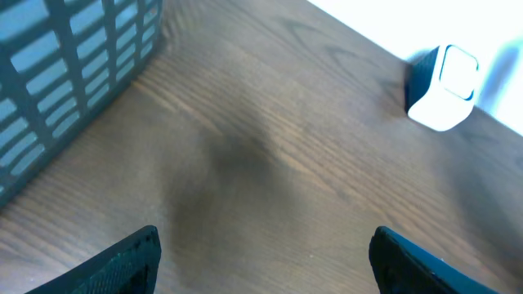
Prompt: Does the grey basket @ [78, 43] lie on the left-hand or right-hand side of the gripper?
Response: left

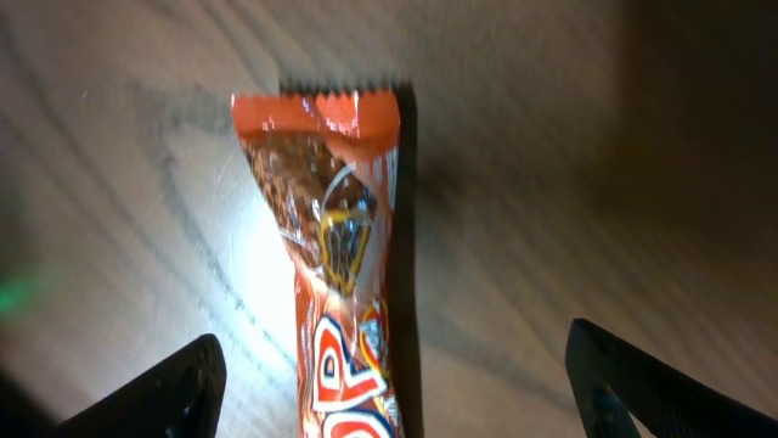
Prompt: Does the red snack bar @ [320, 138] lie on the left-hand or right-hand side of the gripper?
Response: left

